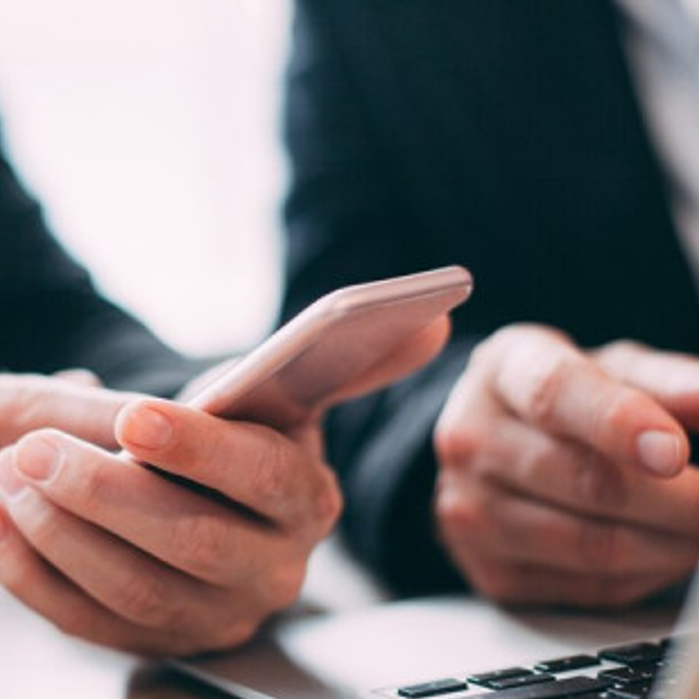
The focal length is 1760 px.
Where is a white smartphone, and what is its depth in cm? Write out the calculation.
Pixel: (329, 347)
Edges: (209, 412), (467, 272)
Size in pixels = sqrt((467 - 209)**2 + (412 - 272)**2) = 294 px
Actual size ~ 10.1 cm
Depth = focal length * actual size / size in pixels = 1760 * 10.1 / 294 = 60.5 cm
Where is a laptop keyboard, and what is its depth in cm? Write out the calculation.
Pixel: (564, 695)
Edges: (401, 697), (670, 688)
Size in pixels = sqrt((670 - 401)**2 + (697 - 688)**2) = 269 px
Actual size ~ 9.0 cm
Depth = focal length * actual size / size in pixels = 1760 * 9.0 / 269 = 58.9 cm
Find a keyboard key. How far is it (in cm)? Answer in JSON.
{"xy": [523, 695], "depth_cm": 58.7}
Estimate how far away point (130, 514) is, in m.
0.656
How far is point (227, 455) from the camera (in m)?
0.644
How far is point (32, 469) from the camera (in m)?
0.645
